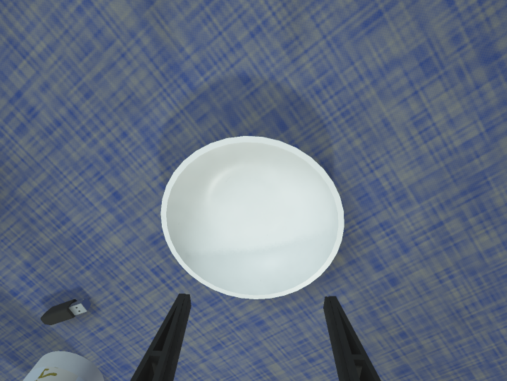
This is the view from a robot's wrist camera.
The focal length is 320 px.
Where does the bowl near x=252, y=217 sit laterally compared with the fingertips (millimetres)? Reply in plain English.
4 mm to the left, more or less.

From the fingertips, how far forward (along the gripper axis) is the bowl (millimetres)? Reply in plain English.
About 83 mm, forward only.

